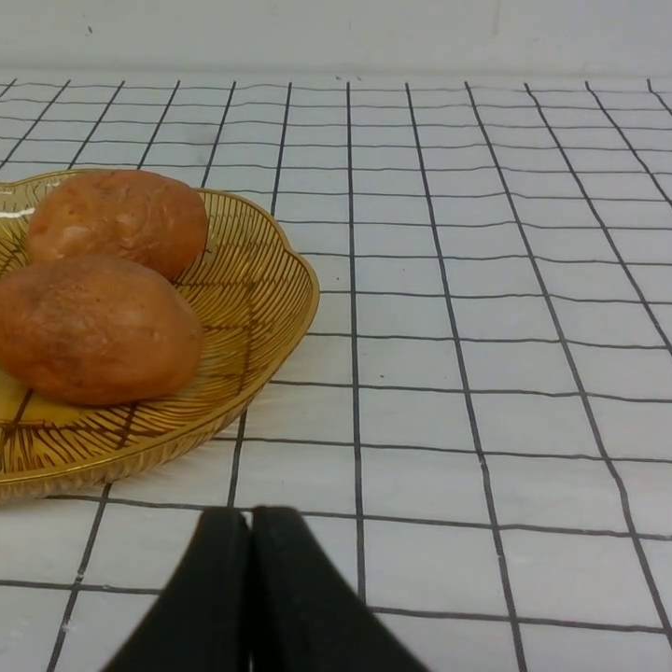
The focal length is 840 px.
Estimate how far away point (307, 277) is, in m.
0.38
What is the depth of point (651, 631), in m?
0.27
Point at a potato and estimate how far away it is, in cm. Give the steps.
Pixel: (90, 325)
Edge pixels: (92, 255), (92, 405)
Span in pixels = 405 - 255 = 150 px
Actual span ≈ 6.1 cm
Depth = focal length · actual span / span in pixels = 840 · 6.1 / 150 = 34.2 cm
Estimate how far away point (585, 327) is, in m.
0.41
